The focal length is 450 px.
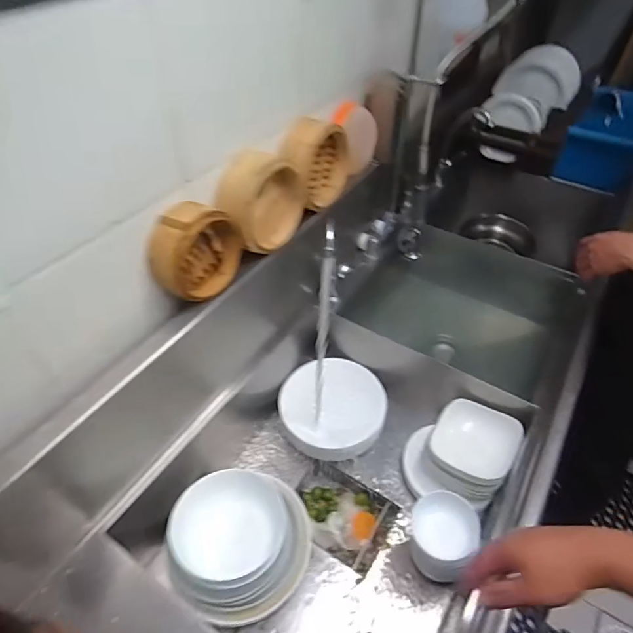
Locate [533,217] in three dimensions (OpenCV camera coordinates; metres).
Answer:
(0.704, -0.323, 1.477)

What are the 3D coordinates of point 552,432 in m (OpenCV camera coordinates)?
(0.389, 0.192, 0.748)

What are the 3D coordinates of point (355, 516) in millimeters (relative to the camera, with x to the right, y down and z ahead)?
(79, 405, 920)

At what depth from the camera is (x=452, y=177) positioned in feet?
4.92

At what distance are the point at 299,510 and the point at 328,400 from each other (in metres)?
0.22

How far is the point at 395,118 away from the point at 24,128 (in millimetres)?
732

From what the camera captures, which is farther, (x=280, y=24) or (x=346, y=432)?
(x=346, y=432)

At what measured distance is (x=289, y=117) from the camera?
33.29 inches

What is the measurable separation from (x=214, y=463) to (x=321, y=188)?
0.61 metres

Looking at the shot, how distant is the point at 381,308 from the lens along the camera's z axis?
1.33 m

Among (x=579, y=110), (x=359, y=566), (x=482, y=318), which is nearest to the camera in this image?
(x=359, y=566)

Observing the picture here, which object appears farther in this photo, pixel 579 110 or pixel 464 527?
pixel 579 110

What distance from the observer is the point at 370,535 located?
2.933ft

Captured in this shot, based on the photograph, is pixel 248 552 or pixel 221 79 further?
pixel 248 552

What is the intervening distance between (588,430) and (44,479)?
1.63 meters

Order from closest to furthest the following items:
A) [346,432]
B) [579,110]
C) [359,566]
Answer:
[359,566]
[346,432]
[579,110]

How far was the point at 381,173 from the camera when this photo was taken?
3.567ft

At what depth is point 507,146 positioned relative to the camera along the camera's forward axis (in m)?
1.36

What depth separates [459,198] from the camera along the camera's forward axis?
1.55 meters

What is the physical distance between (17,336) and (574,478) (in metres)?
1.69

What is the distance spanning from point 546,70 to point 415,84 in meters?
0.68

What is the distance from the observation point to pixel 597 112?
1441 millimetres

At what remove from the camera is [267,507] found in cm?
78.3
